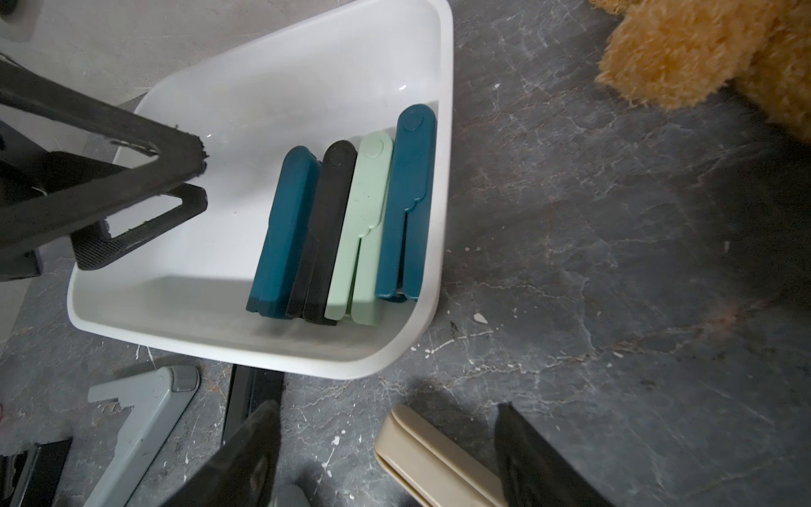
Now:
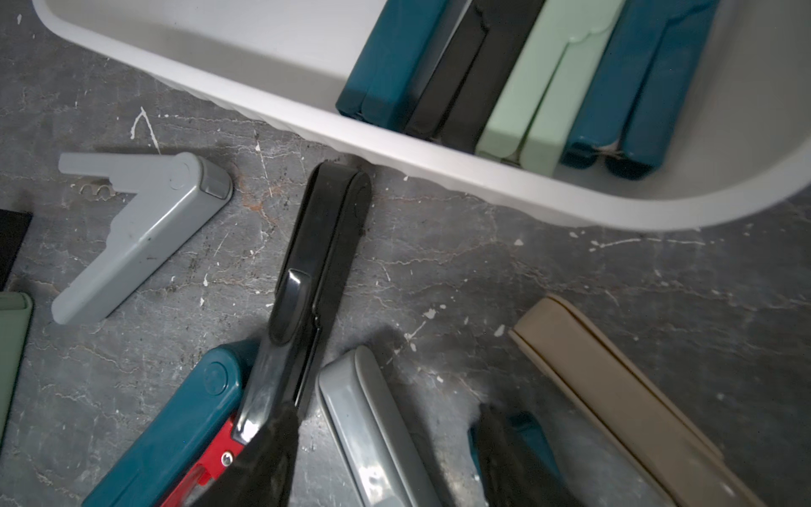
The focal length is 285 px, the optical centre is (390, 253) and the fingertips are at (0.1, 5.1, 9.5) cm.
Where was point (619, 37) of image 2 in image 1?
[385, 227]
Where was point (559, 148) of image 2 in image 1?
[371, 302]
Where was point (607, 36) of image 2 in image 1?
[381, 227]
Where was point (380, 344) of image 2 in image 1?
[307, 478]
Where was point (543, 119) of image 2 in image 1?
[357, 288]
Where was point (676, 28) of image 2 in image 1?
[411, 214]
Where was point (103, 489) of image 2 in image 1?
out of view
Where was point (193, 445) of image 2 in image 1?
out of view
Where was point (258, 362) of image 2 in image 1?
out of view
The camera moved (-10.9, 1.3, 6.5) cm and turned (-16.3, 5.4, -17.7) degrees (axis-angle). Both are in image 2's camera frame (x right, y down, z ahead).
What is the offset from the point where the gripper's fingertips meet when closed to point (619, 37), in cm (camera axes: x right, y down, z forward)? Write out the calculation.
Same point in image 1: (385, 227)
Lens distortion: small
Without the rotation = (385, 227) rotated by (16.3, -5.4, 17.7) degrees = (379, 137)
Shift in x = 379 - 619 = -240 px
Pixels from centre = 379 - 390 = -11 px
Depth = (focal length * move right - pixels from centre * move ahead) / shift = (285 * (-10.9) - (-11) * 6.5) / (-240) = (-3106.5 - (-71.5)) / (-240) = -3035 / (-240) = 12.6 cm
Right of the camera: about 10.2 cm
Down from the camera: about -8.9 cm
From the fingertips = (right, down, depth) - fingertips = (10.2, -8.9, 12.6) - (0.1, 5.1, 9.5) = (10.1, -14.0, 3.1) cm
Between the fingers? no
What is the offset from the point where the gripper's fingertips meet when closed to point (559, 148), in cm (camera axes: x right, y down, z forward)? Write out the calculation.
Same point in image 1: (371, 302)
Lens distortion: small
Without the rotation = (371, 302) rotated by (16.3, -5.4, 17.7) degrees = (343, 209)
Shift in x = 343 - 559 = -216 px
Pixels from centre = 343 - 390 = -47 px
Depth = (focal length * move right - pixels from centre * move ahead) / shift = (285 * (-10.9) - (-47) * 6.5) / (-216) = (-3106.5 - (-305.5)) / (-216) = -2801 / (-216) = 13.0 cm
Right of the camera: about 7.8 cm
Down from the camera: about -4.5 cm
From the fingertips = (right, down, depth) - fingertips = (7.8, -4.5, 13.0) - (0.1, 5.1, 9.5) = (7.7, -9.6, 3.5) cm
Between the fingers? no
